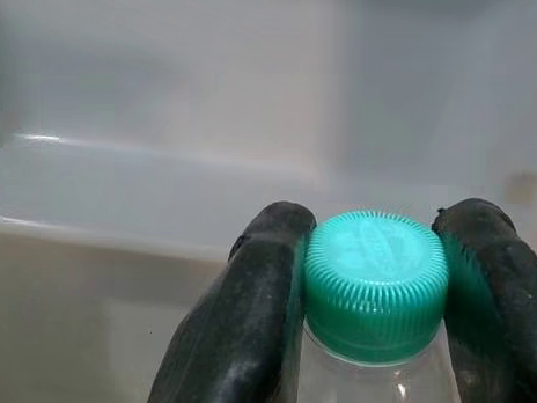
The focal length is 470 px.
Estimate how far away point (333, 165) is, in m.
0.236
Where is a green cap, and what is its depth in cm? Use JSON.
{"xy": [376, 268], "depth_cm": 8.4}
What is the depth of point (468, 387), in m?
0.080
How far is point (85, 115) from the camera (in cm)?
23.3
